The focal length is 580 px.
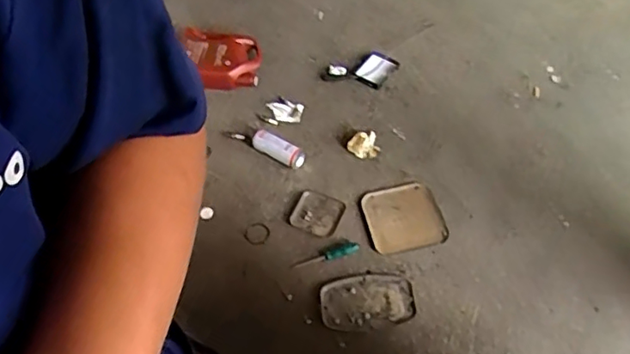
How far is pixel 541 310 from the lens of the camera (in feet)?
4.806

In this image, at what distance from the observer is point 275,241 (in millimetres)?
1666

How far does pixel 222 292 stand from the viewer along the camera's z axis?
1.619m

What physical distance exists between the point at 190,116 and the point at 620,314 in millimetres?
1470

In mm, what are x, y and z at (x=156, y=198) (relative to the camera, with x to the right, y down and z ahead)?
(-89, 12, 323)

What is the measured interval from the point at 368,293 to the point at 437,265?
20.5 cm

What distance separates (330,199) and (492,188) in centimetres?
47.0

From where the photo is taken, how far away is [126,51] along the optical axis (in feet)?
0.926

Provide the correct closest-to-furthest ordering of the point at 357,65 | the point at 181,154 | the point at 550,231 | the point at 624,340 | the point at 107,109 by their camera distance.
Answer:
the point at 107,109 → the point at 181,154 → the point at 624,340 → the point at 550,231 → the point at 357,65

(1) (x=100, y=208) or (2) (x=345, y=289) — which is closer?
(1) (x=100, y=208)

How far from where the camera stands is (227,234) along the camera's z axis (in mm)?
1688

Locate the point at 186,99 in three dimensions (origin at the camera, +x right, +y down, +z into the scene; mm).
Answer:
(-74, -45, 330)

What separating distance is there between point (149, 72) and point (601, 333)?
148.1cm

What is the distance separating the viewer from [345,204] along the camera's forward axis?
5.505 ft

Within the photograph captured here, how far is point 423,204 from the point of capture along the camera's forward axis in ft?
5.428

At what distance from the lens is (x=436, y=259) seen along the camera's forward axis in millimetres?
1578

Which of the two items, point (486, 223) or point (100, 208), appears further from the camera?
point (486, 223)

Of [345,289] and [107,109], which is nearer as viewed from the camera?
[107,109]

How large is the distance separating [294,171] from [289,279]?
34.7 centimetres

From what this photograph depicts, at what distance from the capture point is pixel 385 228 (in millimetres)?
1620

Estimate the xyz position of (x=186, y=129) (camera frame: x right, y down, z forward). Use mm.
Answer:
(-76, -28, 343)

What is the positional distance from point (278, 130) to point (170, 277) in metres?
1.568

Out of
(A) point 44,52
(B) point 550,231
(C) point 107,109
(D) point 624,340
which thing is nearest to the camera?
(A) point 44,52
